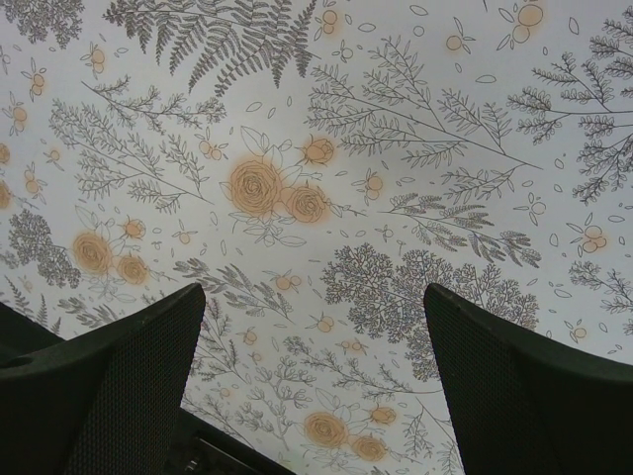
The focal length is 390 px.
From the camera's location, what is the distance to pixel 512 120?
237 mm

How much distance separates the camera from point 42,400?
0.205 feet

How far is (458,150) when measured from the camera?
25.0cm

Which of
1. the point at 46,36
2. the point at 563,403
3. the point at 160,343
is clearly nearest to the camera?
the point at 563,403

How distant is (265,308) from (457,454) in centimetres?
20.0

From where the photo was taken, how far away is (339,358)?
317 mm

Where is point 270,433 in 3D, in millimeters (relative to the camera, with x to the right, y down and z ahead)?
(-43, 178, 358)

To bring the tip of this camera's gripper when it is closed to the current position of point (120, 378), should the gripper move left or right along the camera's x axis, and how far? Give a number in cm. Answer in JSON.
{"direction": "left", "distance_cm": 4.3}

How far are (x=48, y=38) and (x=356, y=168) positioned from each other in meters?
0.255

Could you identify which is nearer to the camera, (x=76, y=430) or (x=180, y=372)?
(x=76, y=430)

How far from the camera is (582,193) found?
0.788 feet

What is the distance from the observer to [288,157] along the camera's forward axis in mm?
277

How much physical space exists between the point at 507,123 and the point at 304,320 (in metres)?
0.202

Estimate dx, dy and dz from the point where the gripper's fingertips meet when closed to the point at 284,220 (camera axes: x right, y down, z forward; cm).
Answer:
(-2.3, -3.5, 14.3)

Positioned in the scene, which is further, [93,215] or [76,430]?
[93,215]

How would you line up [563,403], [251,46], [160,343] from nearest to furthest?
[563,403] < [160,343] < [251,46]

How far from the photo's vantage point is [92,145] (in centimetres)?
31.2

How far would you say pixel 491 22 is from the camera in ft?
0.738

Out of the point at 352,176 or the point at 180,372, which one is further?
the point at 352,176

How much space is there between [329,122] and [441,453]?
0.281 meters

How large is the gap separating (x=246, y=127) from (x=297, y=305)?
0.141 metres

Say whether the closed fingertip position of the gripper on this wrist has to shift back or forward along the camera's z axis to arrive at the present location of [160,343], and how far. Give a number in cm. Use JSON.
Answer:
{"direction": "back", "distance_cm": 4.1}

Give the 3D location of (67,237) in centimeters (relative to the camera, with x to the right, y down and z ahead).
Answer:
(-22.4, -0.4, 34.5)

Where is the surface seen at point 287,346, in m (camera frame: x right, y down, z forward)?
(-0.025, 0.088, 0.325)

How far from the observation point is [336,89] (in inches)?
10.08

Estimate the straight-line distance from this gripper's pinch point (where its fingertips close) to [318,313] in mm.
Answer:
164

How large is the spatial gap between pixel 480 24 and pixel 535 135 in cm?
7.4
